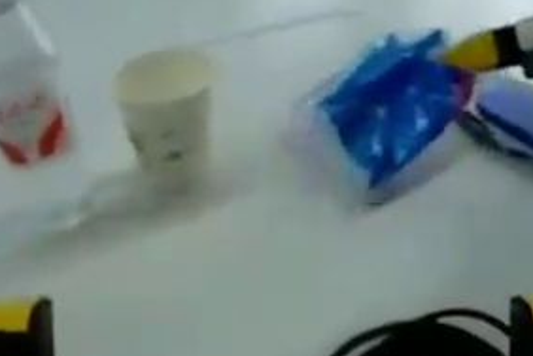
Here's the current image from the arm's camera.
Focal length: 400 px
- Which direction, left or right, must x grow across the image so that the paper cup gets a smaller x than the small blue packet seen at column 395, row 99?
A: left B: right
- B: right
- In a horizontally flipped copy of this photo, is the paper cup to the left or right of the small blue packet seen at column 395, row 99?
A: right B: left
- A: right
